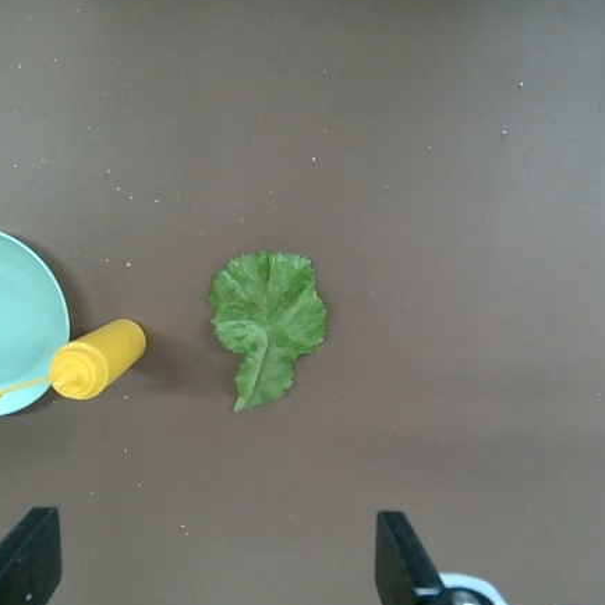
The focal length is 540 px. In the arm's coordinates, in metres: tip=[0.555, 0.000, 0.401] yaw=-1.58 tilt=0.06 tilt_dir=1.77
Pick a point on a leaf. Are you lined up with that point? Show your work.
Leaf: pixel (266, 322)
Going straight down, the gripper lands at: (266, 336)
Offset right in the picture: about 0.001 m
Offset up in the picture: about 0.014 m
Picture right, in the arm's axes = (cos(yaw), sin(yaw)) = (cos(-1.58), sin(-1.58)) = (-0.009, -1.000)
Picture up, in the arm's axes = (-sin(yaw), cos(yaw)) = (1.000, -0.009)
Move = offset right * picture right + offset up * picture up = 0.001 * (-0.009, -1.000) + 0.014 * (1.000, -0.009) = (0.014, -0.001) m
Goal = tip + move = (0.555, 0.000) + (0.014, -0.001) = (0.569, -0.001) m
Distance to move = sqrt(0.014^2 + (-0.001)^2) = 0.014 m
Lined up (within 0.02 m)? 0.014 < 0.02, so yes
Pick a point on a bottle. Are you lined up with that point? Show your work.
Bottle: pixel (96, 360)
Going straight down, the gripper lands at: (266, 336)
Offset right in the picture: about -0.131 m
Offset up in the picture: about 0.001 m
Picture right, in the arm's axes = (cos(yaw), sin(yaw)) = (cos(-1.58), sin(-1.58)) = (-0.009, -1.000)
Picture up, in the arm's axes = (-sin(yaw), cos(yaw)) = (1.000, -0.009)
Move = offset right * picture right + offset up * picture up = -0.131 * (-0.009, -1.000) + 0.001 * (1.000, -0.009) = (0.002, 0.131) m
Goal = tip + move = (0.555, 0.000) + (0.002, 0.131) = (0.557, 0.131) m
Distance to move = sqrt(0.002^2 + 0.131^2) = 0.131 m
Lined up (within 0.02 m)? 0.131 >= 0.02, so no
